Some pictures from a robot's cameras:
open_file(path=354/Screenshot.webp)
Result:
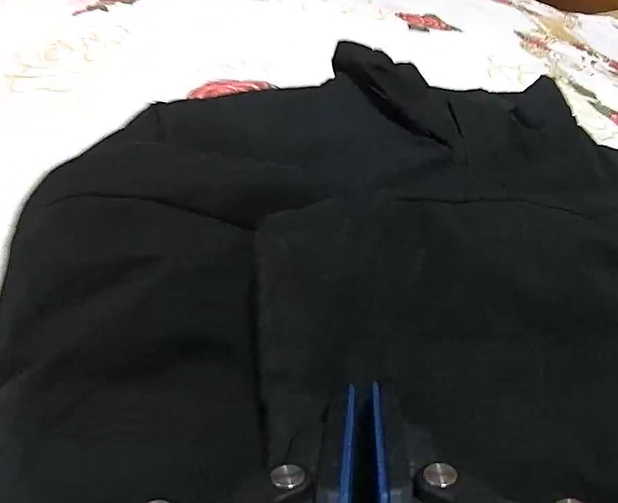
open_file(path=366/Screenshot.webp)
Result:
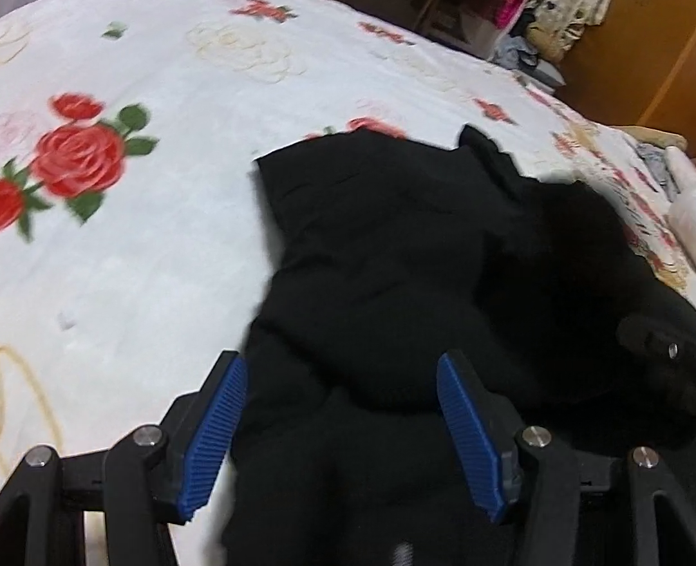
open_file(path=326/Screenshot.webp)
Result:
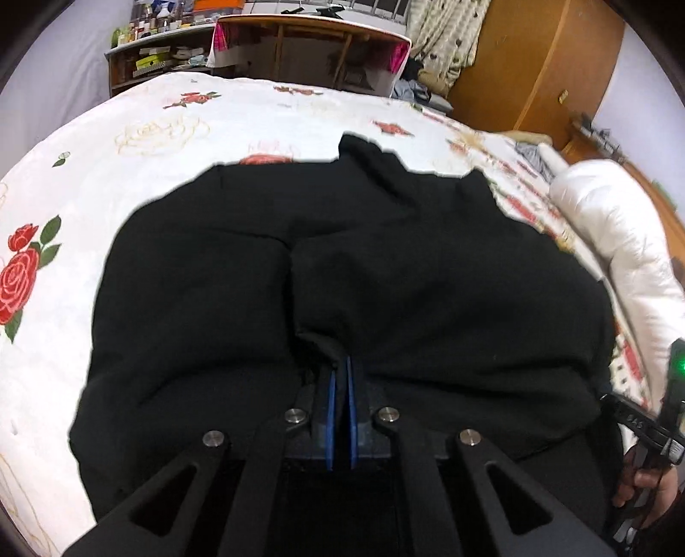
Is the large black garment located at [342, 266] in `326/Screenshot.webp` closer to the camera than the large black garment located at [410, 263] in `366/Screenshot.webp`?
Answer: Yes.
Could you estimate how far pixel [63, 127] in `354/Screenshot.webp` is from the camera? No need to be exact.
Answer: About 307 millimeters.
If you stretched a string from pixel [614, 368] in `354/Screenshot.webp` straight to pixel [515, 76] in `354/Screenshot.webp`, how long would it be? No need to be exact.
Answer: About 477 millimeters.
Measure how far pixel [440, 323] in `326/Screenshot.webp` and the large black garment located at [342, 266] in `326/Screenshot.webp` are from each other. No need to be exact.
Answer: About 66 millimeters.
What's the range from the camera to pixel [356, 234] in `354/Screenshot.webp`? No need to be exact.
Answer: About 148 millimeters.
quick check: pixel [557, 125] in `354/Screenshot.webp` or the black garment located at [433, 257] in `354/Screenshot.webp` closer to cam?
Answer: The black garment located at [433, 257] in `354/Screenshot.webp`.
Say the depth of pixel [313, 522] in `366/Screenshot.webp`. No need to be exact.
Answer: About 145 millimeters.
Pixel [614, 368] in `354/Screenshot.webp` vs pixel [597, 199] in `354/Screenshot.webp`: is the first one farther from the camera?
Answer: No.
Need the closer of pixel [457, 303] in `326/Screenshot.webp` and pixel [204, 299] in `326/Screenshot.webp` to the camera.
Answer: Pixel [204, 299] in `326/Screenshot.webp`.
